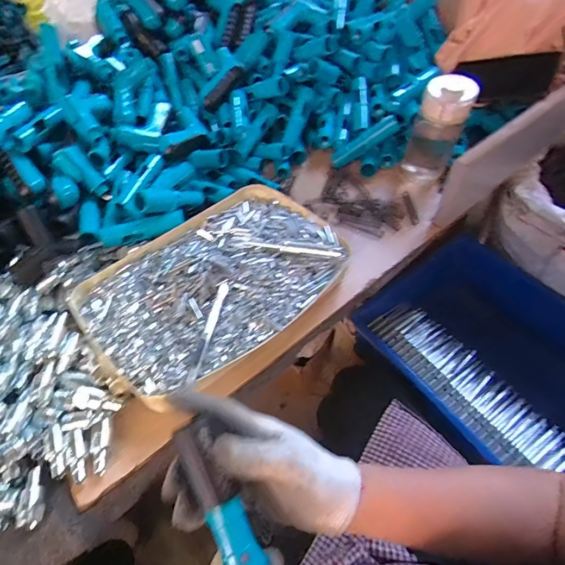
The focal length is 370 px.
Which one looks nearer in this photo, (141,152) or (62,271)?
(62,271)

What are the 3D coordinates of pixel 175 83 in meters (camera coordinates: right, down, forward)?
(-0.215, -0.390, 0.730)

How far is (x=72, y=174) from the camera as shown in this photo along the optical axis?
1.829 feet

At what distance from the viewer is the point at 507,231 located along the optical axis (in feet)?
2.48

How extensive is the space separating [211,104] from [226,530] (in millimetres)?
695

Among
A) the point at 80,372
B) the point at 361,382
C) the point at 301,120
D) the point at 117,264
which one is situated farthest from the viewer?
the point at 301,120

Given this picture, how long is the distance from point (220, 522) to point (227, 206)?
43.9 cm

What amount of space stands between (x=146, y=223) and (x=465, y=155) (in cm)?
52.2

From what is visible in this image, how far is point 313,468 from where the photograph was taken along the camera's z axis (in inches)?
10.56

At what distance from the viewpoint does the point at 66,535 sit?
0.33 meters

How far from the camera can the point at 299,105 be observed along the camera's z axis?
717mm

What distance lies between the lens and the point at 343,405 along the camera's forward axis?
0.65m

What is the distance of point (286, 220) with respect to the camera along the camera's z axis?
0.54 meters

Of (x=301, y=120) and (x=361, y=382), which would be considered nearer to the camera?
(x=361, y=382)

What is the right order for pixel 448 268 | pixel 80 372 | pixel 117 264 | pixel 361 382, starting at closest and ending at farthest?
pixel 80 372, pixel 117 264, pixel 361 382, pixel 448 268

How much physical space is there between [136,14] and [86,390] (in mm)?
737

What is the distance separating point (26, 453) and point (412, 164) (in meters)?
0.71

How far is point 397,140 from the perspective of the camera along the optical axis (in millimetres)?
693

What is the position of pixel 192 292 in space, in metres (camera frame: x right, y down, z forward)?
(-0.109, 0.013, 0.431)

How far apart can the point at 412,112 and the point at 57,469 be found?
2.390 feet

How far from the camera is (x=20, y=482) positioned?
1.150 ft

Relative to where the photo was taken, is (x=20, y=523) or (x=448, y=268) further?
(x=448, y=268)

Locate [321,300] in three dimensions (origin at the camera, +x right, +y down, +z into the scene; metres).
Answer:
(0.052, 0.025, 0.513)
